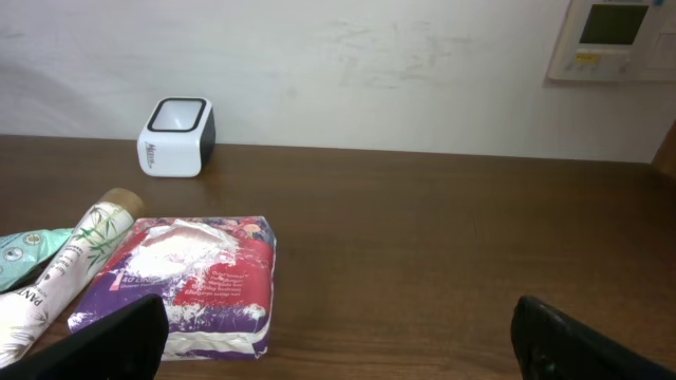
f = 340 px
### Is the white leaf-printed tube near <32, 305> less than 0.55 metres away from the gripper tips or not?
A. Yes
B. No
A

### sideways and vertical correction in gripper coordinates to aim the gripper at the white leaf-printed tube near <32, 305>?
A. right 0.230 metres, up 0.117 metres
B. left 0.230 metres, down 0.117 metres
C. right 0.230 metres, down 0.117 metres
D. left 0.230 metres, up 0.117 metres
B

